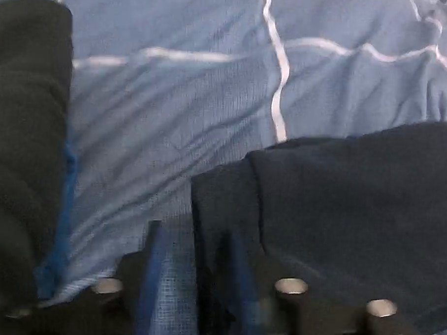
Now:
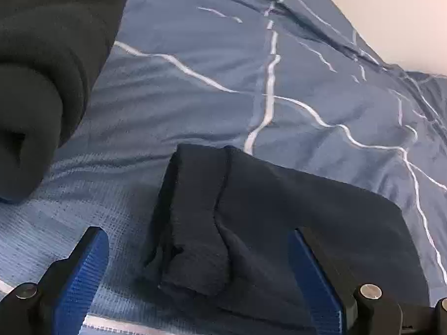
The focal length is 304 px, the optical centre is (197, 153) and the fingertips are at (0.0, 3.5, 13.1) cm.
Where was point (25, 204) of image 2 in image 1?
[63, 292]
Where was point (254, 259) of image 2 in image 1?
[321, 277]
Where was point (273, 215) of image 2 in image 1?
[329, 213]
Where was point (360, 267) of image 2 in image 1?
[438, 224]
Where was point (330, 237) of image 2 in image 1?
[399, 204]
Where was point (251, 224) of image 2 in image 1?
[307, 238]
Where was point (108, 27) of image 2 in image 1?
[48, 72]
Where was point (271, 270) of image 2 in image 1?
[345, 280]
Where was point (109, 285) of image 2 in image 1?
out of view
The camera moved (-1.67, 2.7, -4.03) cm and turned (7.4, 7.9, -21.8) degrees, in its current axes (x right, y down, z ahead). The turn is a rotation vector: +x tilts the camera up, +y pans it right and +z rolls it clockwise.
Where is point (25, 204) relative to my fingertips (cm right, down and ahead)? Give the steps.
In image 1: (63, 292)
Lens distortion: too large to triangulate
Depth ≈ 16.1 cm
Right of the camera ≈ -10.4 cm
Down from the camera ≈ 3.1 cm
Offset = (right, down, depth) − fingertips = (-10.4, 3.1, 16.1) − (0.0, 3.5, 13.1) = (-10.4, -0.4, 3.0) cm
Between the fingers? no
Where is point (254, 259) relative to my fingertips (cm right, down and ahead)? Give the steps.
In image 1: (321, 277)
Lens distortion: too large to triangulate
Depth ≈ 14.2 cm
Right of the camera ≈ 2.8 cm
Down from the camera ≈ 5.2 cm
Offset = (right, down, depth) − fingertips = (2.8, 5.2, 14.2) − (0.0, 3.5, 13.1) = (2.8, 1.7, 1.1) cm
Between the fingers? no
